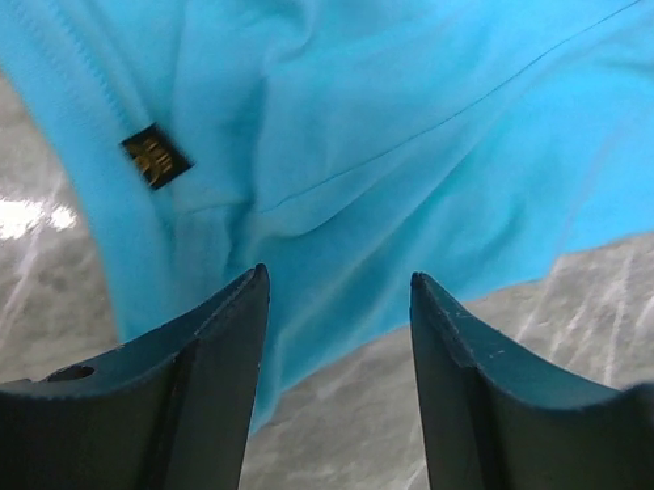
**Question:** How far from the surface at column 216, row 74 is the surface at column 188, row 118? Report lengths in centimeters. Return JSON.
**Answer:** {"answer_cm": 1.6}

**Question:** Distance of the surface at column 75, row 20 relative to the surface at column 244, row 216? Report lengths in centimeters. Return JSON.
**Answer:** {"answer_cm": 7.2}

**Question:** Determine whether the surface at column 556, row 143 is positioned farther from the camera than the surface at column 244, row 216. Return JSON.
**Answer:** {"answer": true}

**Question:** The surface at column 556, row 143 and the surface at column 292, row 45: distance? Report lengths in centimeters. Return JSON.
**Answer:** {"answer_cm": 11.9}

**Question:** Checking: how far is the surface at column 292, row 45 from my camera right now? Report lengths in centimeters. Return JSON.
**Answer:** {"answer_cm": 15.8}

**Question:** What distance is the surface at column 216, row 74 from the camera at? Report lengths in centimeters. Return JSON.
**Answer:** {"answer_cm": 15.3}

